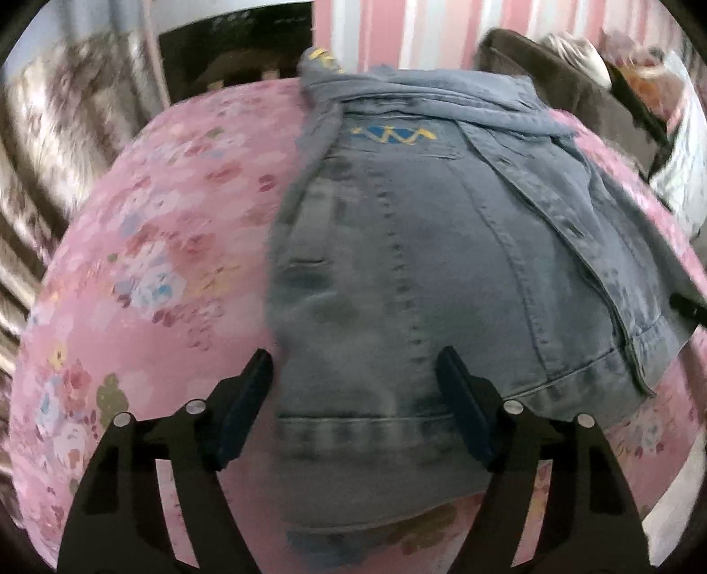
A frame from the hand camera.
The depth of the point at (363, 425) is 9 cm.
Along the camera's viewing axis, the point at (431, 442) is 9 cm out.
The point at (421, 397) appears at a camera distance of 10 cm.
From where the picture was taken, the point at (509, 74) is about 61 cm away.
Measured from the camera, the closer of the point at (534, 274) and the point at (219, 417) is the point at (219, 417).
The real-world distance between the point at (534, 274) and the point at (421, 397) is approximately 10 cm.
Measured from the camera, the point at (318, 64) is 27 cm away.
